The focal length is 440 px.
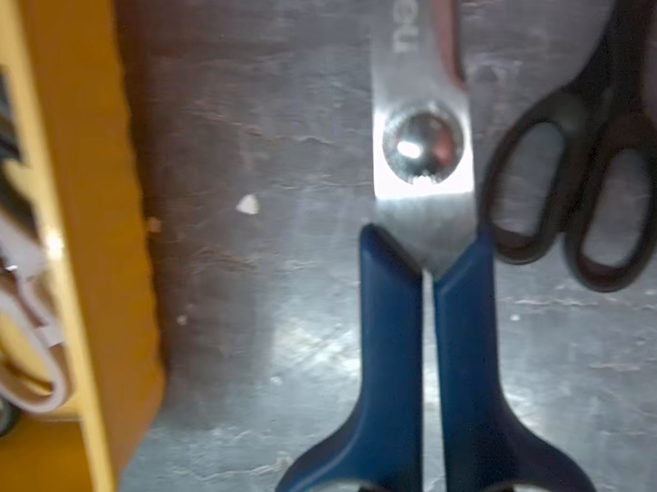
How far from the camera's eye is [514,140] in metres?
0.165

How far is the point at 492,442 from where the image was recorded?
0.260 feet

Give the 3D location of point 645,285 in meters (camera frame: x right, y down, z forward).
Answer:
(0.128, 0.015, 0.156)

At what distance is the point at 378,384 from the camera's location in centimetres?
8.5

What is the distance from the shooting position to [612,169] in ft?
0.509

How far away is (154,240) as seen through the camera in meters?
0.232

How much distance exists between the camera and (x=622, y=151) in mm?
152

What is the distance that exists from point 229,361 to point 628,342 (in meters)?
0.181

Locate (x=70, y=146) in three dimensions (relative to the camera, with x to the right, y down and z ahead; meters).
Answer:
(-0.080, -0.030, 0.167)

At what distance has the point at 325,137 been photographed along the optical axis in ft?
0.642

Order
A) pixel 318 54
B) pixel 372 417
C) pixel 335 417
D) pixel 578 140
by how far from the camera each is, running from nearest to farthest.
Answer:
pixel 372 417
pixel 578 140
pixel 318 54
pixel 335 417

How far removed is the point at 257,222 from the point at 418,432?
14.4cm

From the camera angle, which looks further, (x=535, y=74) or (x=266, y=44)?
(x=266, y=44)

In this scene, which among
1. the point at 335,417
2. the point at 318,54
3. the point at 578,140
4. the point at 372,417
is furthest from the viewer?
the point at 335,417

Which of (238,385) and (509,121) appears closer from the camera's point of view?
(509,121)

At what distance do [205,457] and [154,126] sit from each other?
15.1 centimetres

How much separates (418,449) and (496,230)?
0.114 metres

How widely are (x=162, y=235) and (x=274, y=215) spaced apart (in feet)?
0.184

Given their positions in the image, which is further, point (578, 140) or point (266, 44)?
point (266, 44)

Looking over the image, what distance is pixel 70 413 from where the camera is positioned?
0.243 meters

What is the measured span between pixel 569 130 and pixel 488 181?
0.036 meters

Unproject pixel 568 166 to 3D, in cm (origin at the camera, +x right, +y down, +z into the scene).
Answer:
(9.3, -2.9, 15.7)

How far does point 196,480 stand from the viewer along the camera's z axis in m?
0.248
